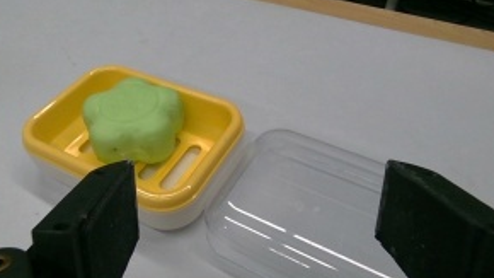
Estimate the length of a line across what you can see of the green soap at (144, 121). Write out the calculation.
Real size ≈ 6.2 cm
Edges: (84, 121), (183, 121)
Apparent size = 183 - 84 = 99 px
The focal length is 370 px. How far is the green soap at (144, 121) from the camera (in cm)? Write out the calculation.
Depth = focal length × real size / apparent size = 370 × 6.2 / 99 = 23.2 cm
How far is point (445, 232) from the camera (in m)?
0.074
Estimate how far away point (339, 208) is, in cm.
23.1
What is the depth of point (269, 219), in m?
0.228
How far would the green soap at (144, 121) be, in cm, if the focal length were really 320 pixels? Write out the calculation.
Depth = focal length × real size / apparent size = 320 × 6.2 / 99 = 20.0 cm
